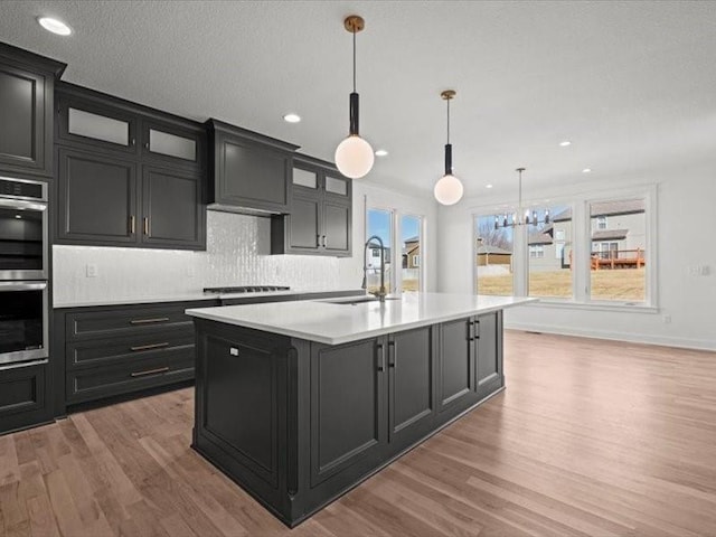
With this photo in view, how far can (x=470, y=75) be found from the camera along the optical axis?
9.32ft

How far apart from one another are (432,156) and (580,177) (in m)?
2.83

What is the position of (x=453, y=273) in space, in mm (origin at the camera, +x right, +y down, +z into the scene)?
(2005, 106, 7906)

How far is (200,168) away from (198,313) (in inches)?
86.1

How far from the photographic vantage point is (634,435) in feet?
8.52

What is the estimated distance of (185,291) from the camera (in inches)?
159

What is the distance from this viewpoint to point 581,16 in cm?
218

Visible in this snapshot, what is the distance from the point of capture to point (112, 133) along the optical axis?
3.27 meters

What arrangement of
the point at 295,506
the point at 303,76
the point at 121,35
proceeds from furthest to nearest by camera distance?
the point at 303,76
the point at 121,35
the point at 295,506

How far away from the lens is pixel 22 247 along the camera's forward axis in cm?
263

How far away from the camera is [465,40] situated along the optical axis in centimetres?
242

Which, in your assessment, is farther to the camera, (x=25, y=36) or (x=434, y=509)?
(x=25, y=36)

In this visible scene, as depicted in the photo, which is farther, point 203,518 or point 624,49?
point 624,49

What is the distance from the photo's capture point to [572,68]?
276cm

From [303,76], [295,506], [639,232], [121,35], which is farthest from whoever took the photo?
[639,232]

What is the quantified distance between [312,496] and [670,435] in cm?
250

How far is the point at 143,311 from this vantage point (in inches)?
128

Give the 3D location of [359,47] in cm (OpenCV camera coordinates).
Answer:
(1, -146, 250)

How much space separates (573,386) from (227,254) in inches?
155

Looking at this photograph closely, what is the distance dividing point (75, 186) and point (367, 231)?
417 centimetres

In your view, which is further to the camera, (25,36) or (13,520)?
(25,36)

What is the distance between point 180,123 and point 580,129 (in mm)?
4059

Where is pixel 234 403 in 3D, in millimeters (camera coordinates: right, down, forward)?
(-680, 741, 2074)
